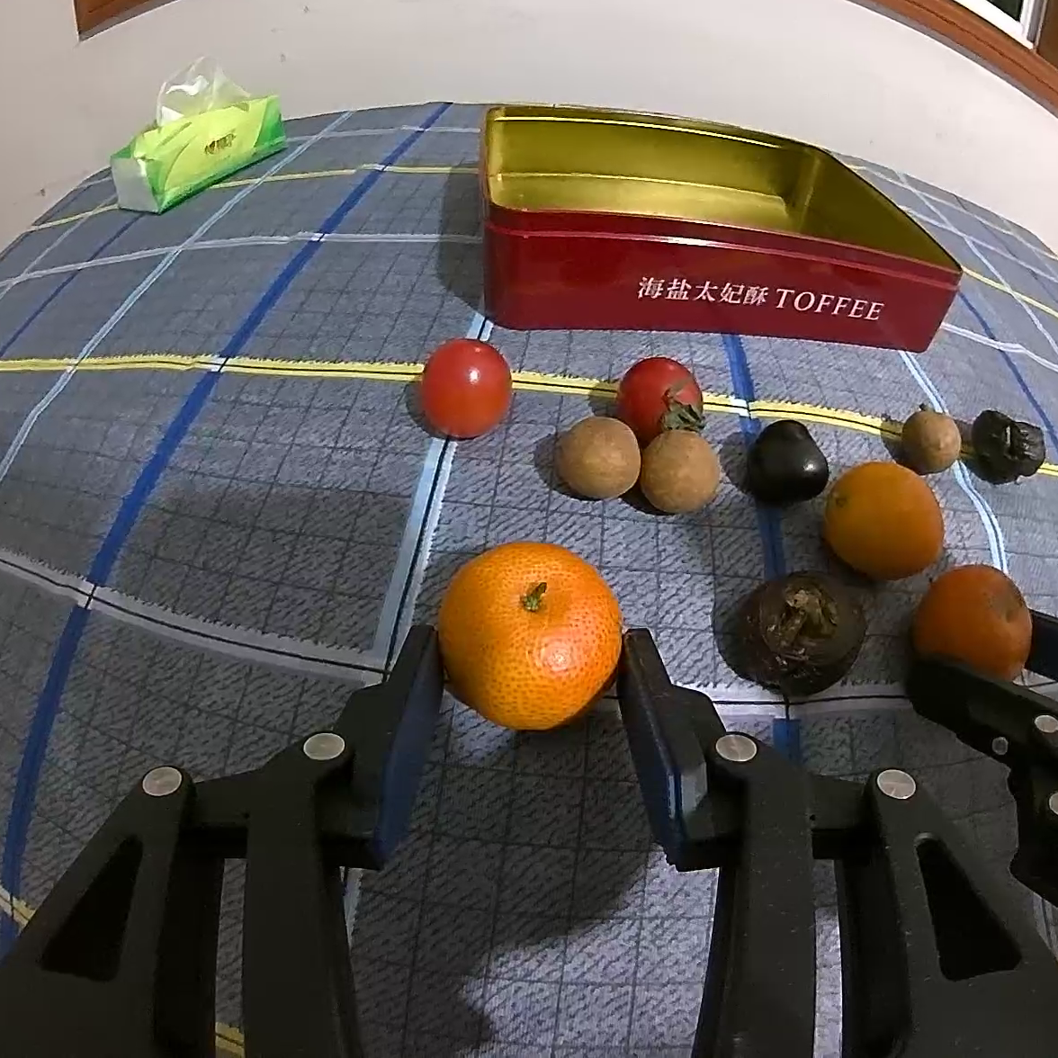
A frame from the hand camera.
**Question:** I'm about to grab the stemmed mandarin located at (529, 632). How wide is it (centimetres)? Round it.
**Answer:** 4 centimetres

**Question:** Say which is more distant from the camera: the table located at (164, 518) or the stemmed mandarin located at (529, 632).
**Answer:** The table

